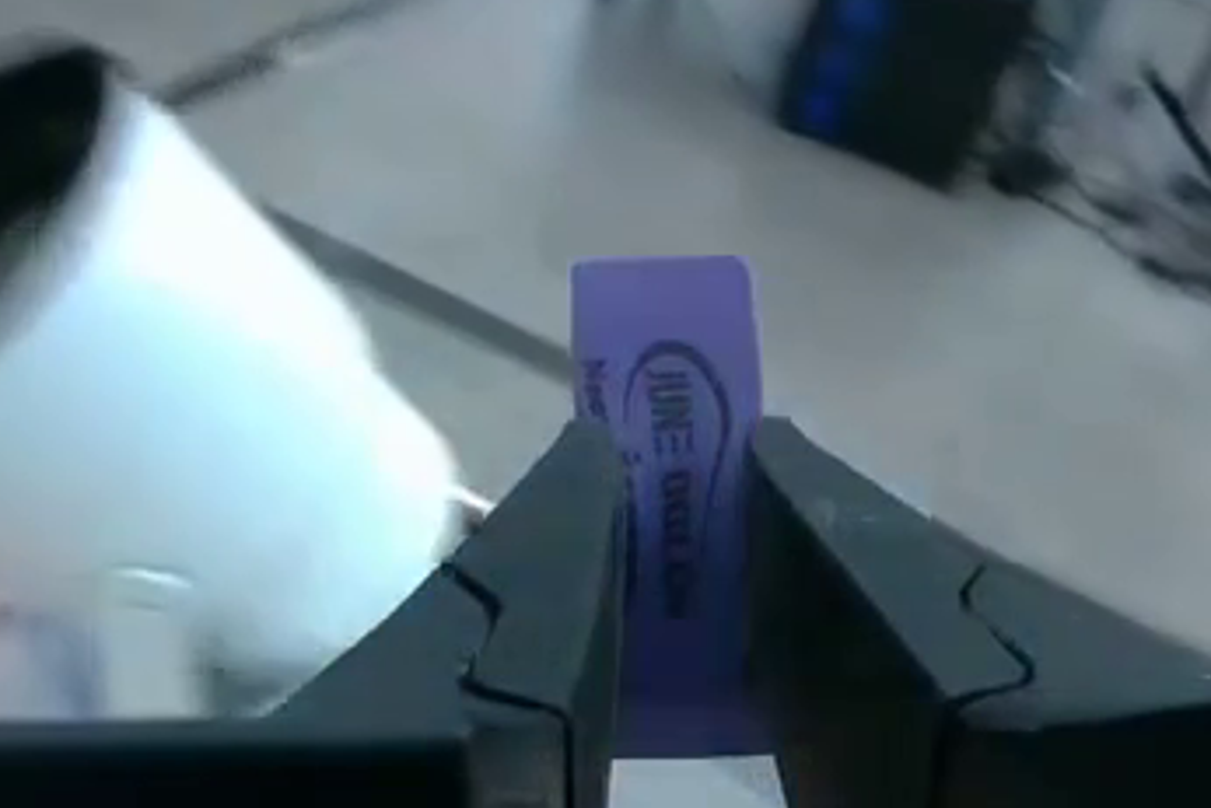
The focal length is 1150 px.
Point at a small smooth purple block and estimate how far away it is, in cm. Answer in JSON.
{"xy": [659, 309], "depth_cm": 11.6}
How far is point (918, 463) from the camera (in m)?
1.857
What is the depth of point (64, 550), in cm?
23.6
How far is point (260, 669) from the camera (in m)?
0.284
